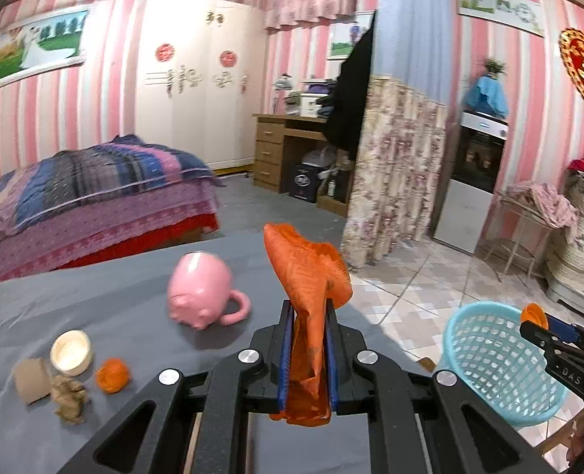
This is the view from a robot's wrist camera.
What distance is the pink pig-shaped mug near (203,290) from the camera at? (in centimeters) Return JSON. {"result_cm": 27.4}
How long would a straight line from the crumpled orange plastic bag near (307,271) to the surface at (220,369) be? (in centimeters) Return JSON. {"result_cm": 6.3}
Not the pixel distance, the real one: how far is the small orange crumpled ball near (113,374) from the pink pig-shaped mug near (203,290)? (in centimeters) Return JSON. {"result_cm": 14.3}
